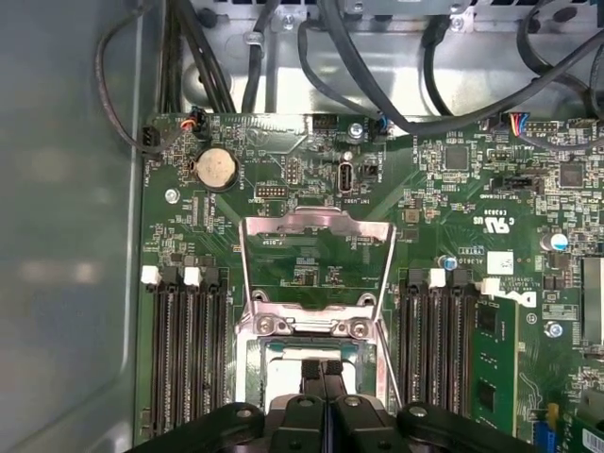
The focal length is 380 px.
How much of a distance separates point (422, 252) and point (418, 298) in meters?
0.023

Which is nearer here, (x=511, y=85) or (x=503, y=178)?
(x=503, y=178)

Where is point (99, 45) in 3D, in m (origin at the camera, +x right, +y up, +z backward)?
(-0.084, 0.078, -0.156)

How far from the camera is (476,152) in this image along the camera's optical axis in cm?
19.1

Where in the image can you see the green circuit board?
(452, 189)

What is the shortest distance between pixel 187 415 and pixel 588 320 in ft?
0.671

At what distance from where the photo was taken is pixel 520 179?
0.594 ft

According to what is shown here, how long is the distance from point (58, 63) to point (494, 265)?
0.209 meters

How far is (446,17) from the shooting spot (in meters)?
0.199

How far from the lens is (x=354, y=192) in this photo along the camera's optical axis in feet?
0.630

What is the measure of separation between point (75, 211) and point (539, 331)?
220mm

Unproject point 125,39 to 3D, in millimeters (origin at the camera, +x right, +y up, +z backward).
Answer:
(-84, 93, -179)

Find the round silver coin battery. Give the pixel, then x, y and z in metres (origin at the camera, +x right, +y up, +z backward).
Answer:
(214, 168), at (-0.043, 0.031, -0.189)

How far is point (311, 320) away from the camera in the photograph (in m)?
0.182

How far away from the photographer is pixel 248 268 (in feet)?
0.625

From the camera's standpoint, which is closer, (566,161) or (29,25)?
(29,25)

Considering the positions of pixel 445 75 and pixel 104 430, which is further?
pixel 445 75

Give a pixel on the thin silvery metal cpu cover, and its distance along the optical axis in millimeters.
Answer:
(317, 225), 190 millimeters

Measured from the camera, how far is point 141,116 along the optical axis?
0.634 ft

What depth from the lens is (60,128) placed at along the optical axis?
0.137 m
